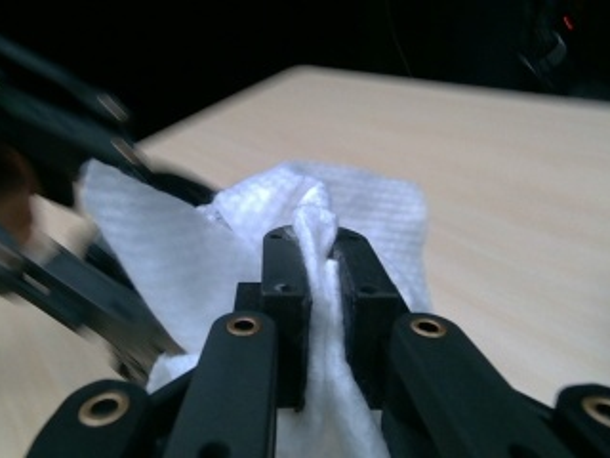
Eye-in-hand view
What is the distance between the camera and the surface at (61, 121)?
13.7 centimeters from the camera.
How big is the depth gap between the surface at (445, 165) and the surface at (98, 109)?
The surface at (445, 165) sits 22.3 centimeters further back.
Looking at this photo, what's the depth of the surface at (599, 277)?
It's about 25.2 centimeters away.
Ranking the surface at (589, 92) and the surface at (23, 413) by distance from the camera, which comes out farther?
The surface at (589, 92) sits farther back.
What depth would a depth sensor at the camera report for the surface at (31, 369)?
It's about 25.6 centimeters away.
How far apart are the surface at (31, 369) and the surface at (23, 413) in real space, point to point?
I get 3.3 centimeters.
